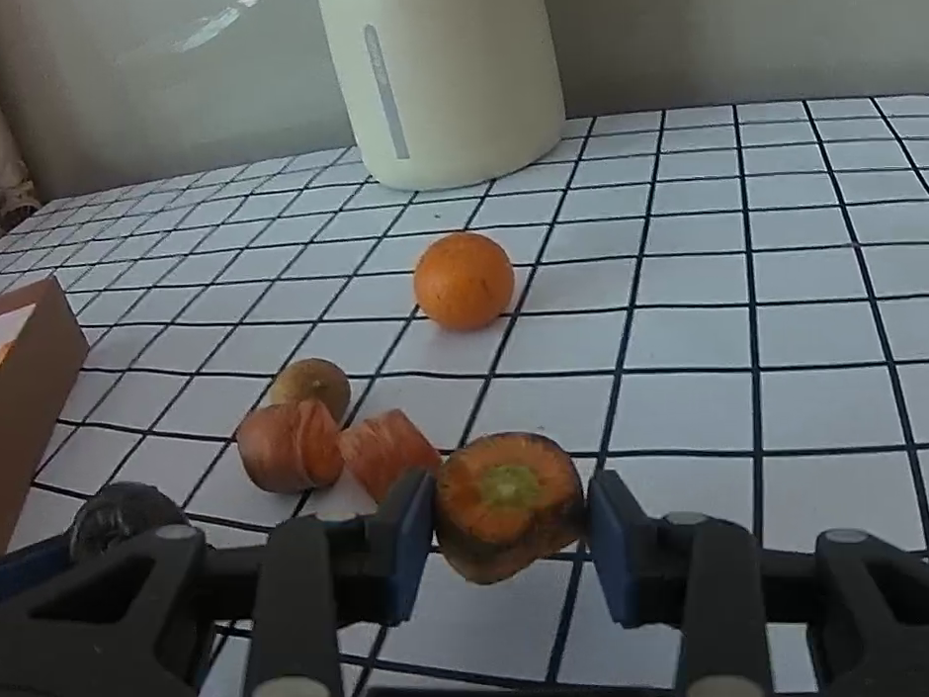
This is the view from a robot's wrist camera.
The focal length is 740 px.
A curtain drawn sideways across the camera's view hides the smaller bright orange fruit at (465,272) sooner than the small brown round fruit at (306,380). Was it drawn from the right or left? Right
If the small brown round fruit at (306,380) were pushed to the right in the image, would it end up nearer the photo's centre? Yes
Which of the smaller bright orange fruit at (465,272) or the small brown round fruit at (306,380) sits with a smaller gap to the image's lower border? The small brown round fruit
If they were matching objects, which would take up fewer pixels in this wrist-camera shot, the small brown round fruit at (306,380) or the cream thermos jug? The cream thermos jug
